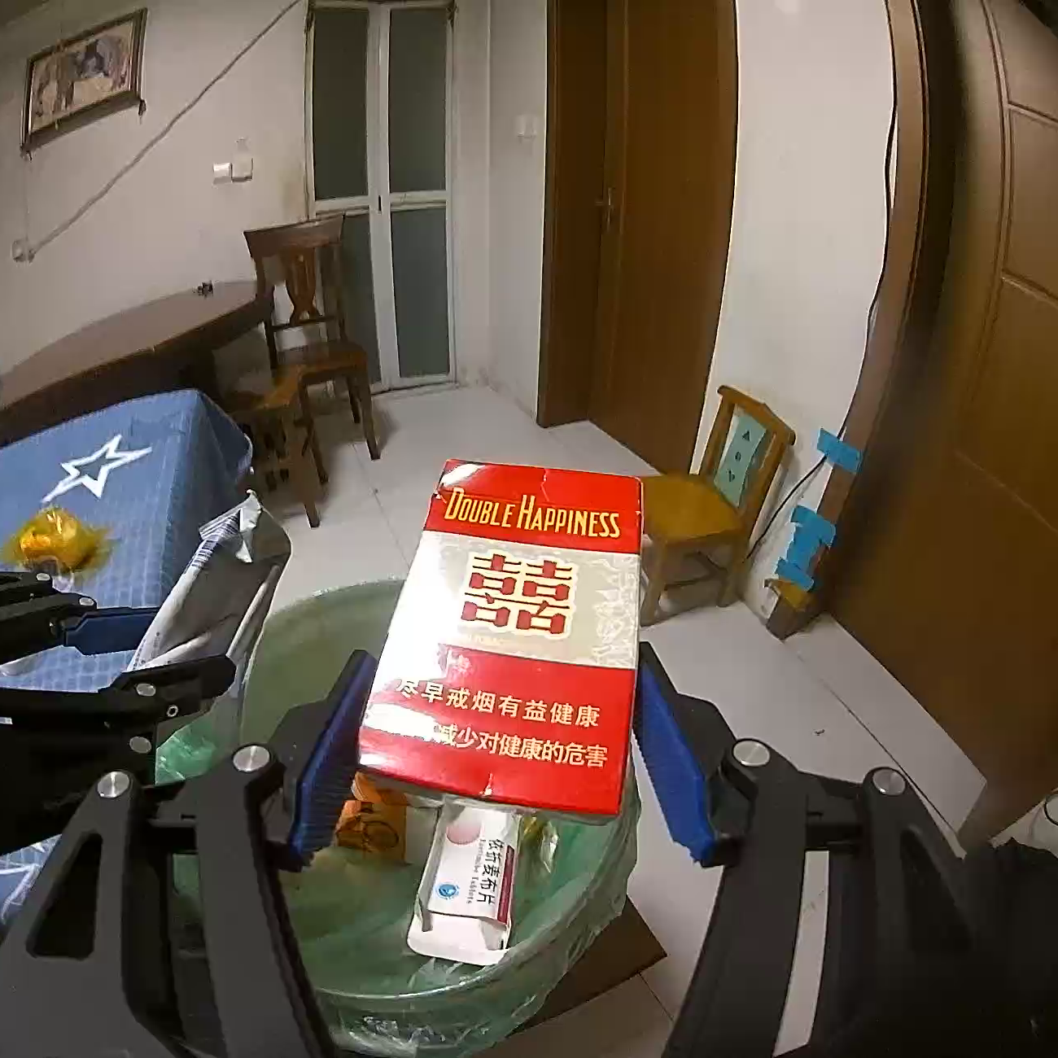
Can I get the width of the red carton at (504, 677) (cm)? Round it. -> Probably around 5 centimetres.
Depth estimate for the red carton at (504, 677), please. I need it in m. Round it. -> The depth is 0.10 metres.
